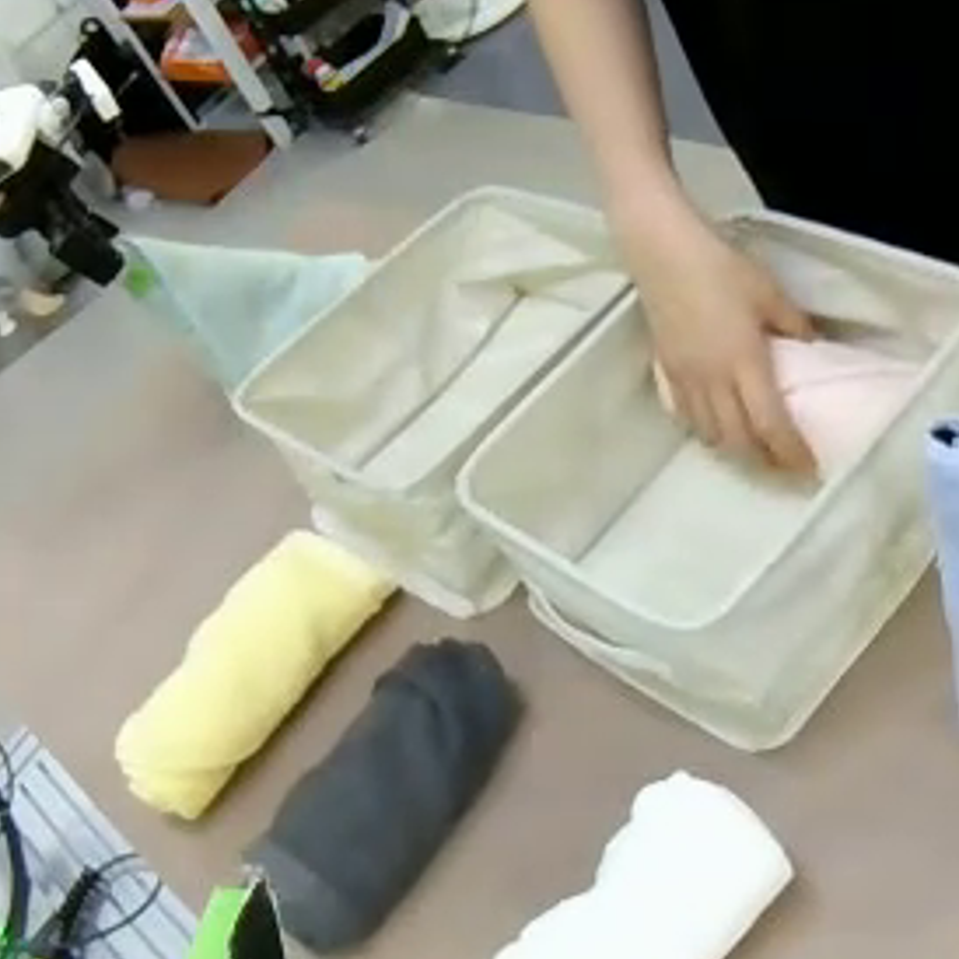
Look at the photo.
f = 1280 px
Where should a robot be, left or right of the yellow roll, to pull it away from the side edge of the picture it's nearest?
=> Right
If one arm comes in from the left edge of the photo and another from the right, which arm is farther from the yellow roll, left or right?
=> Right
